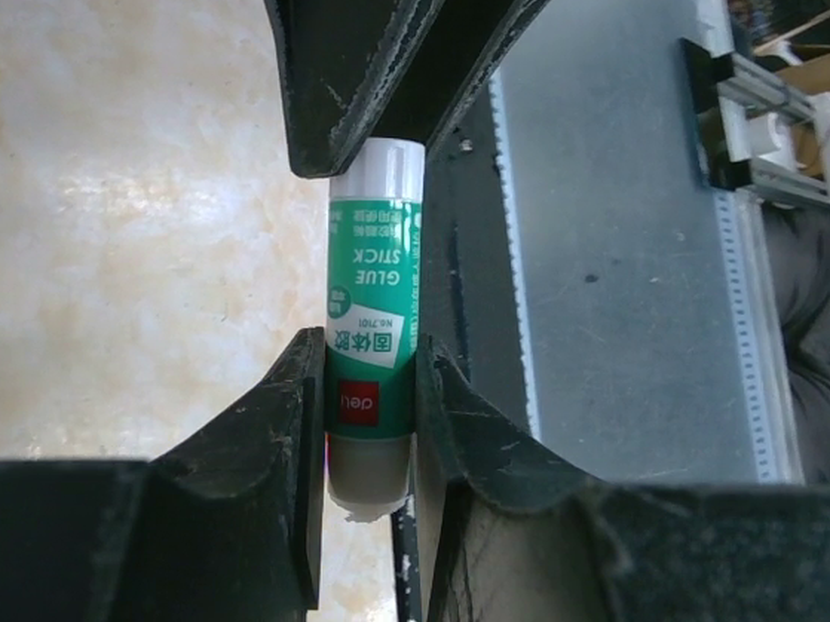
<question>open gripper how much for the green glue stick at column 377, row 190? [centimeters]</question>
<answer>1.9</answer>
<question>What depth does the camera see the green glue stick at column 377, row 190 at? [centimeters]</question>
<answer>12.5</answer>
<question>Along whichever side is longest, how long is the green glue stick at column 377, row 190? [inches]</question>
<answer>3.0</answer>
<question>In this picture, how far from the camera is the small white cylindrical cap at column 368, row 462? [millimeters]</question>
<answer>128</answer>
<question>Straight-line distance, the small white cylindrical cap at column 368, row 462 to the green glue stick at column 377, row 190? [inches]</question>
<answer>2.1</answer>
